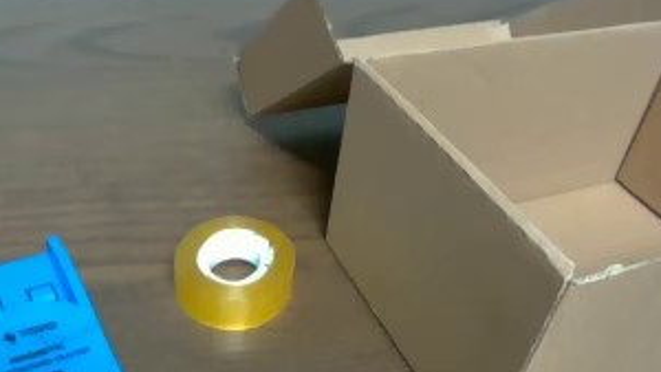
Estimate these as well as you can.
Which side edge, left or right, could the yellow tape roll reach only after the longer sideways trip?
right
Say the yellow tape roll is blown leftward. Does it drift toward the middle or the edge of the image?
the edge
